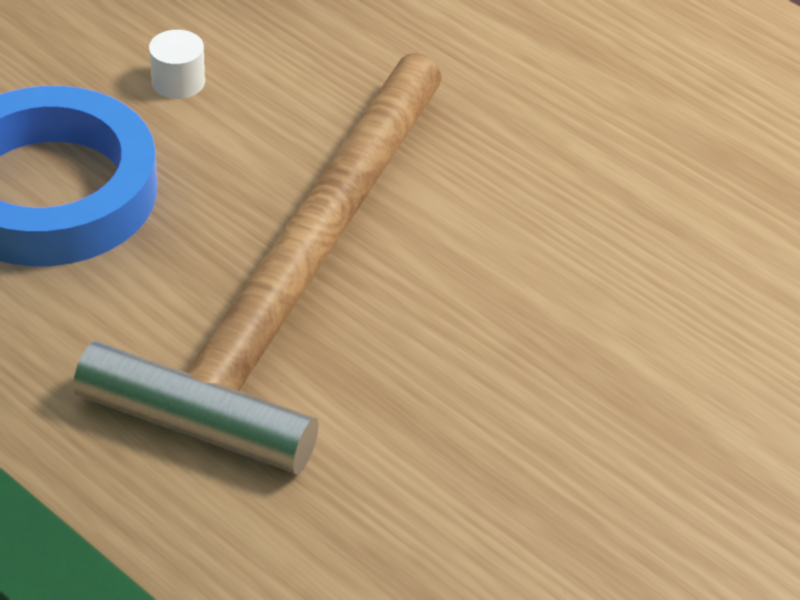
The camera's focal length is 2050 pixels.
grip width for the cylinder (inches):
1.1
